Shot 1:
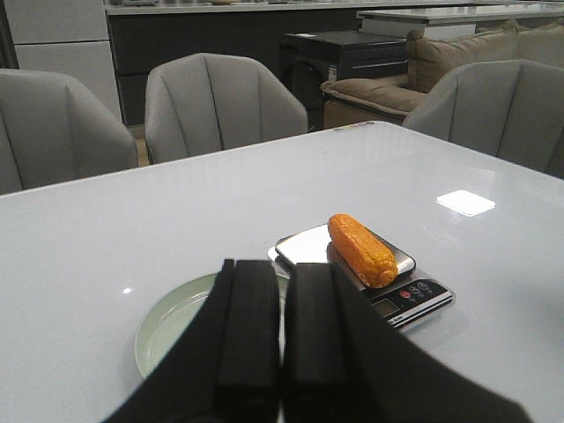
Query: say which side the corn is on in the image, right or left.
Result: Right
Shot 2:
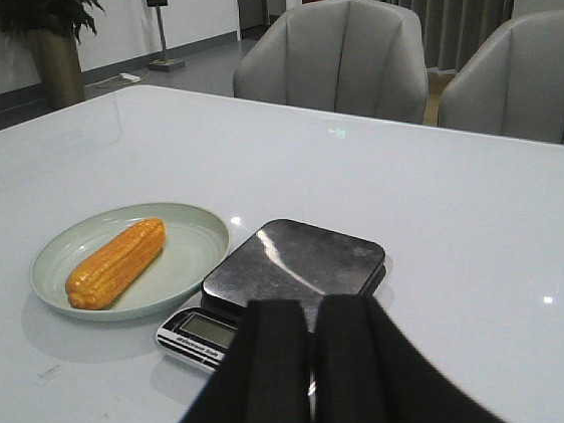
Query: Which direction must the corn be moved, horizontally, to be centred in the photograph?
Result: Right
